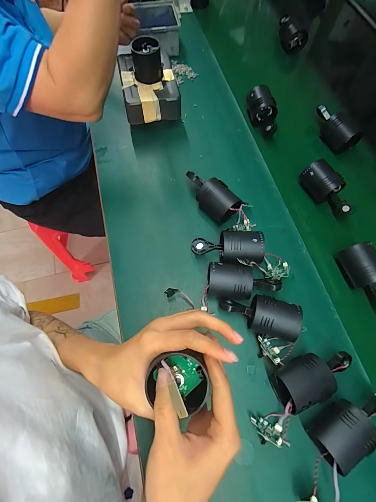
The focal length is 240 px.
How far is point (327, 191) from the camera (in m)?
0.455
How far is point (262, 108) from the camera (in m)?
0.526
